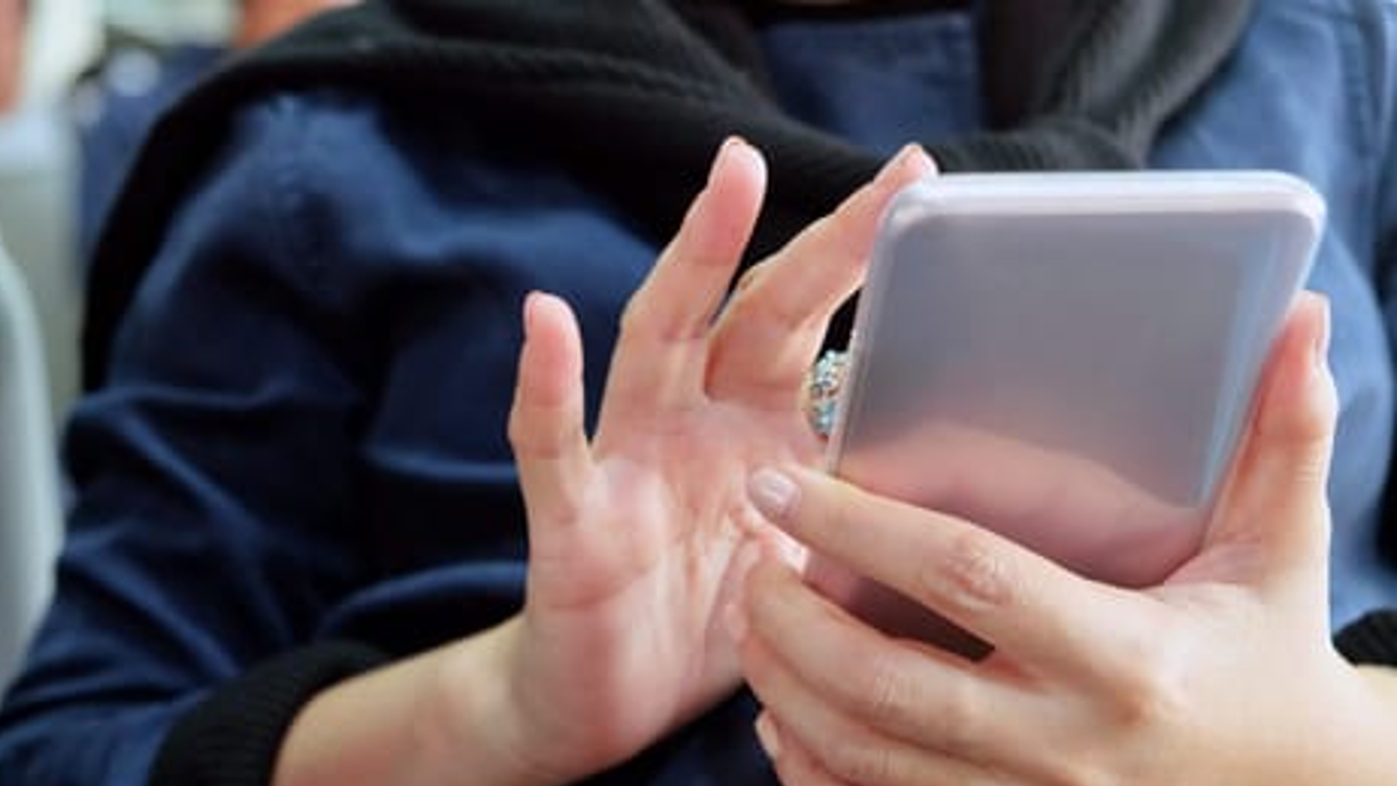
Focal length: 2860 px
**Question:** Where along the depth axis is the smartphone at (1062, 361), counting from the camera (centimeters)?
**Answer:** 54.3 cm

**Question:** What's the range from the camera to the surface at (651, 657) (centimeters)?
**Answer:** 61.6 cm

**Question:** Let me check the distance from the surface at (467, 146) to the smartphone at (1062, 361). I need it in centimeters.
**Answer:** 22.5 cm

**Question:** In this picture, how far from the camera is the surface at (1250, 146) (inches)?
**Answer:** 28.1 in

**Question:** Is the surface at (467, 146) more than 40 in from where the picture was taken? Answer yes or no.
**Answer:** No

